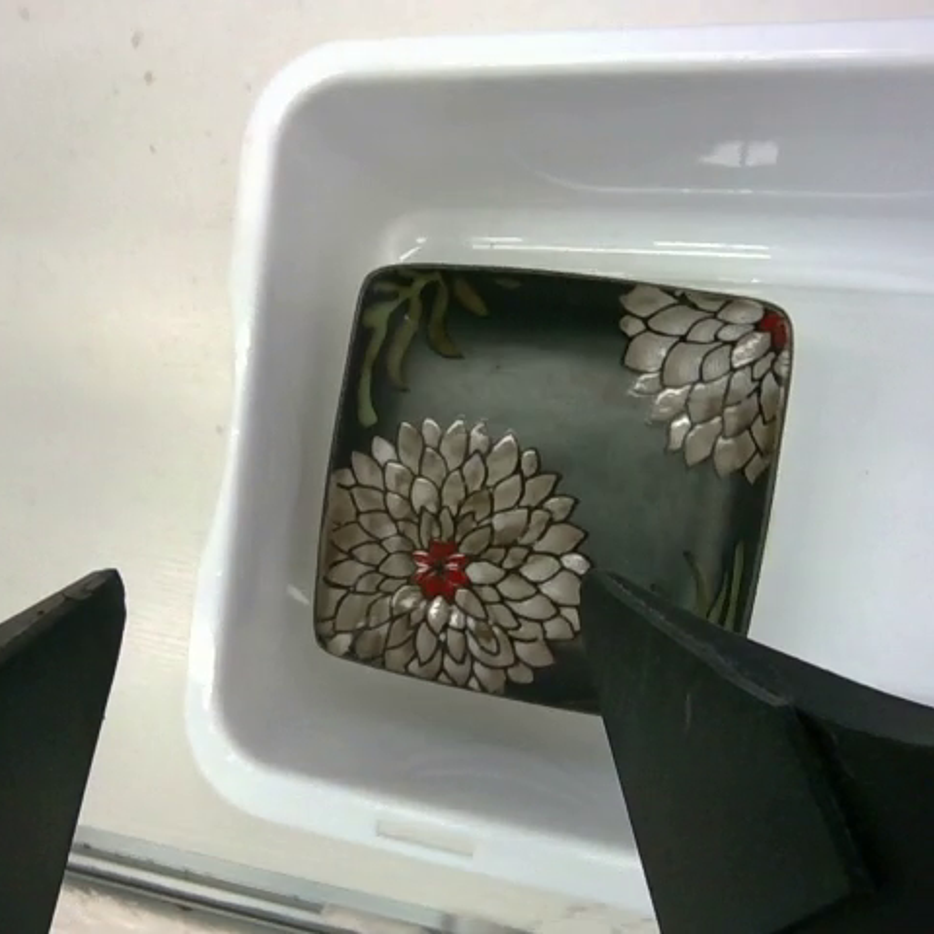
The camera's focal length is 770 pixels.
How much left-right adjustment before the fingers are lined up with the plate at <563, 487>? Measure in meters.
right 0.099 meters
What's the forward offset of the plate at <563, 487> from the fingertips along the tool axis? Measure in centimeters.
14.9 centimeters
